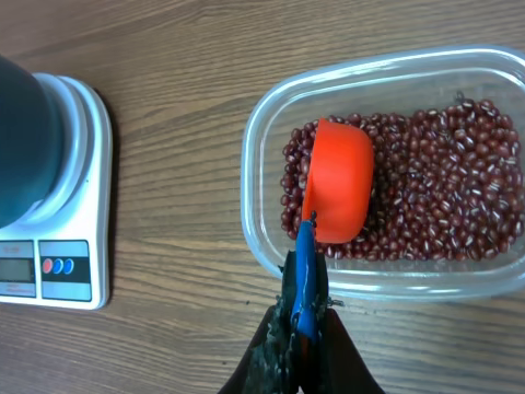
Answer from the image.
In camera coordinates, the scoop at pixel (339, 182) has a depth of 16.4 centimetres.
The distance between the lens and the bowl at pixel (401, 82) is 18.8 centimetres.
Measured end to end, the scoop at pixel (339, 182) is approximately 5.9 centimetres.
